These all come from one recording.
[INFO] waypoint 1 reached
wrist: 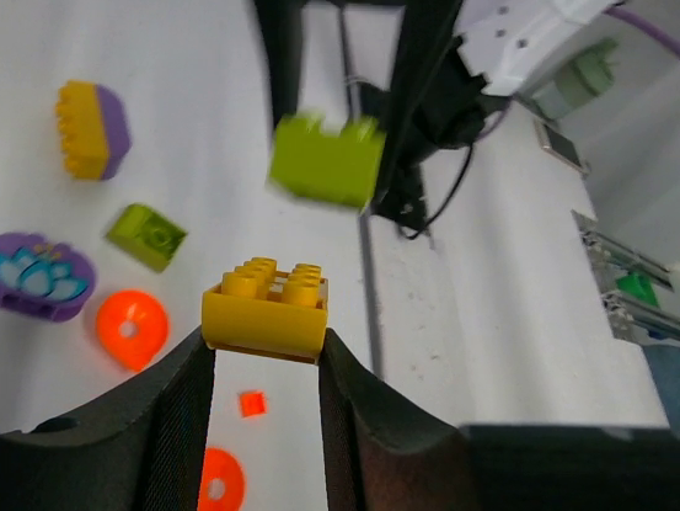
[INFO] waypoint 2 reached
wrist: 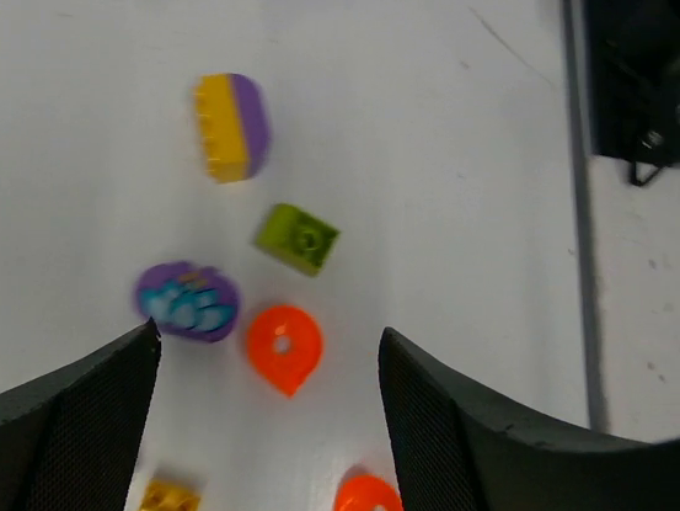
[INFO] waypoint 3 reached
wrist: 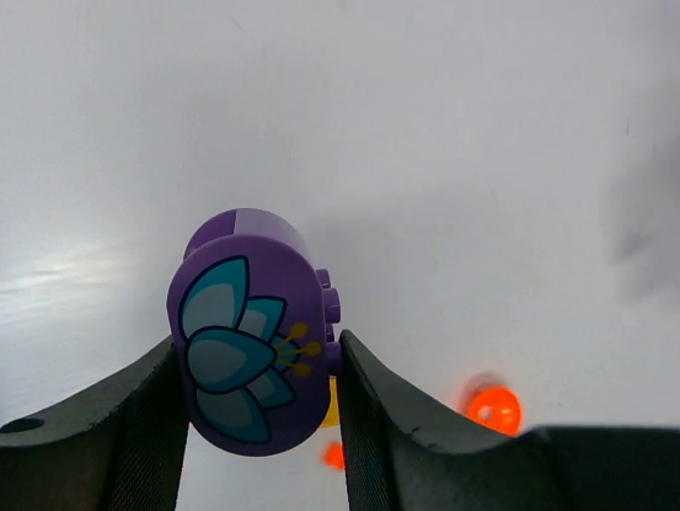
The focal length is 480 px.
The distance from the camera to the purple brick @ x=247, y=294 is 120 mm.
